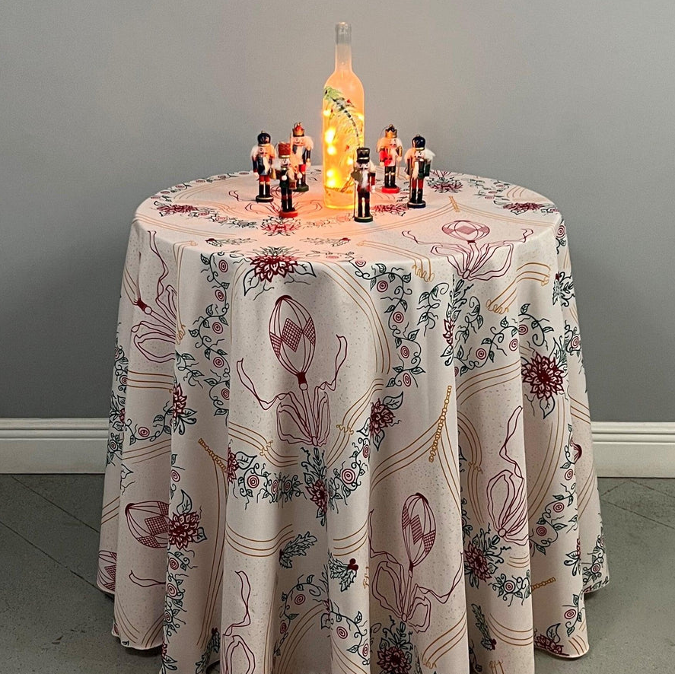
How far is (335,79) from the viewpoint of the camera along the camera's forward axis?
5.13 ft

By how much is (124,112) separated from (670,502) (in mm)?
1461

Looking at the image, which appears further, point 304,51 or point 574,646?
point 304,51

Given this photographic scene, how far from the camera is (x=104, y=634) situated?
5.39ft

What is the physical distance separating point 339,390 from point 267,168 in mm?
507

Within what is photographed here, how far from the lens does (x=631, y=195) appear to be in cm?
195

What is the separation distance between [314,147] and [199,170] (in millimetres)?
250

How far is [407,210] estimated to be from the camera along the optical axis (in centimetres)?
154

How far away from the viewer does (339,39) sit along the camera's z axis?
1549mm

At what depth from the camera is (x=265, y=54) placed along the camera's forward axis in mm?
1873

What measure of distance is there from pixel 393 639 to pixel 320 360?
1.67 feet

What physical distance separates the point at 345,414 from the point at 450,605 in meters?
0.34

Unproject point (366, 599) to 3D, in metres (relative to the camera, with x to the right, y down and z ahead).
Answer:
(0.04, 0.38, 1.33)

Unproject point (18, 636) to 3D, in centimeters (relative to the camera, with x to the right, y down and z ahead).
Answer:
(-57, 54, 163)

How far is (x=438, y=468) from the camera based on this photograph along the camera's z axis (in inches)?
51.5

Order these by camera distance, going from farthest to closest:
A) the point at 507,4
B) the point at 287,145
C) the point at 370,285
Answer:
the point at 507,4 → the point at 287,145 → the point at 370,285

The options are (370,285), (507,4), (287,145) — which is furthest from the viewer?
(507,4)

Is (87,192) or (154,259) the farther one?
(87,192)

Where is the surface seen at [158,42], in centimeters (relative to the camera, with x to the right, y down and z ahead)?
(-36, -60, 187)

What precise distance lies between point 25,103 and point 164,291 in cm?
77

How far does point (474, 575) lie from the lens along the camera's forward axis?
4.80ft

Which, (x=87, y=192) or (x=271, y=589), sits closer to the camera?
(x=271, y=589)

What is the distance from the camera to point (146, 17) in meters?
1.85
